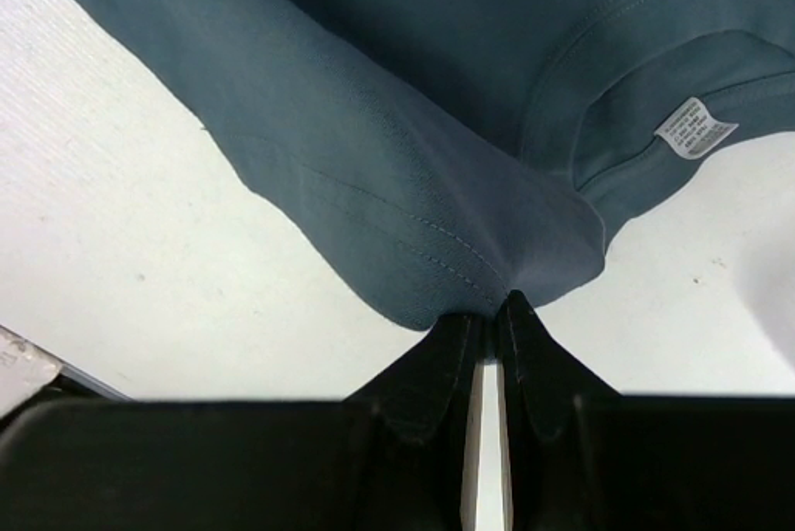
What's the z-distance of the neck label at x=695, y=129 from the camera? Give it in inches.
10.7 in.
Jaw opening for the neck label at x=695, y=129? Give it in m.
0.024 m.
